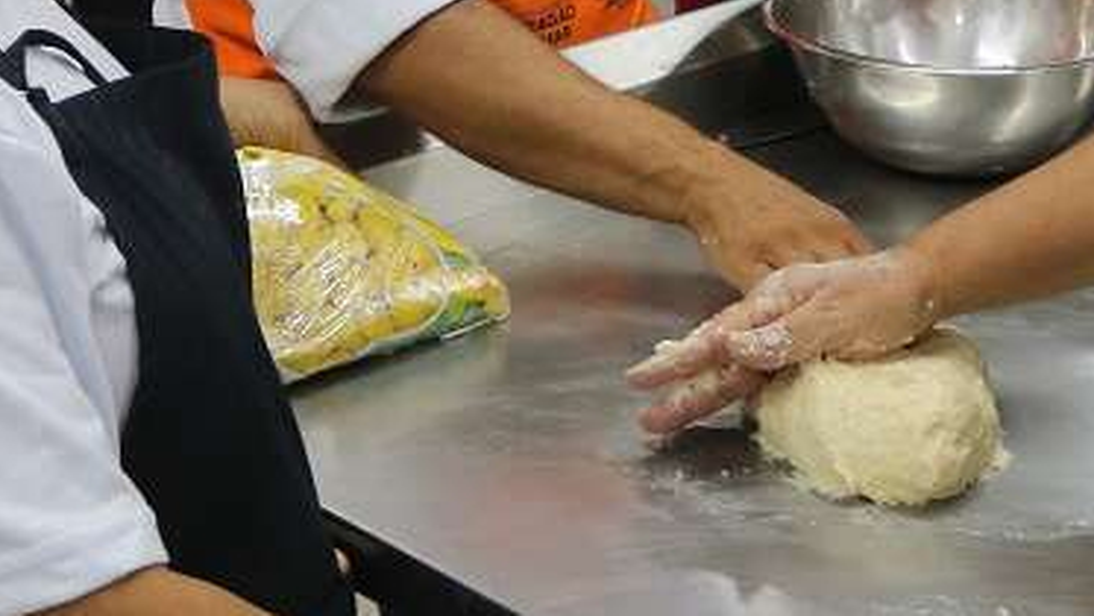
Operator: Please, the length of the dough on counter at (x=887, y=423) in m?
Robot: Maybe 0.13 m.
Operator: From this photo, how wide is the plastic bag of yellow flour at (x=353, y=268) in m?
Robot: About 0.16 m across.
Operator: Out of the large metal bowl at (x=957, y=54) and the dough on counter at (x=887, y=423), which one is the farther away?
Robot: It would be the large metal bowl.
Operator: How far does the camera sit from the plastic bag of yellow flour at (x=353, y=268) in m?
Robot: Maybe 2.27 m.
